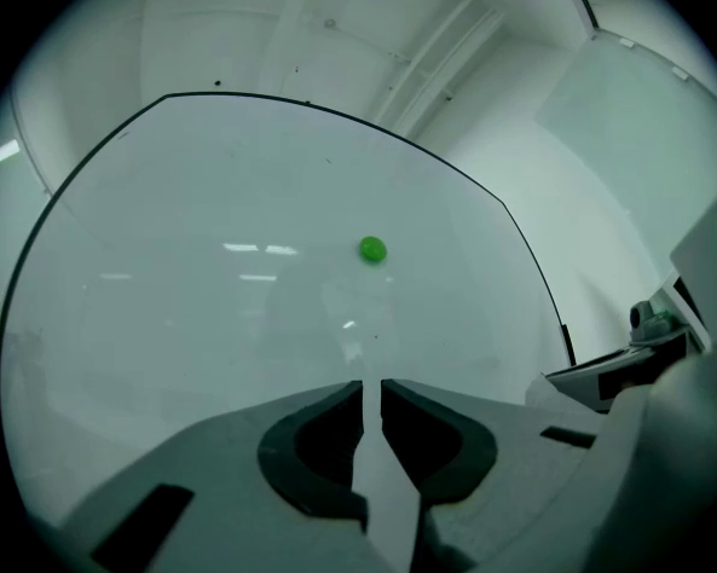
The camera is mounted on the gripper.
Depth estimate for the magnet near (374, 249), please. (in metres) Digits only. 0.184
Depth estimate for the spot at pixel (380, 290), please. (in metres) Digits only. 0.171
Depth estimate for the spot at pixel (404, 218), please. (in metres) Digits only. 0.242
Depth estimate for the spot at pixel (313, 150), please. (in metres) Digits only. 0.238
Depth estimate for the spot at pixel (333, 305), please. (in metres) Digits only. 0.147
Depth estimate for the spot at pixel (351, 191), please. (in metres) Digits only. 0.223
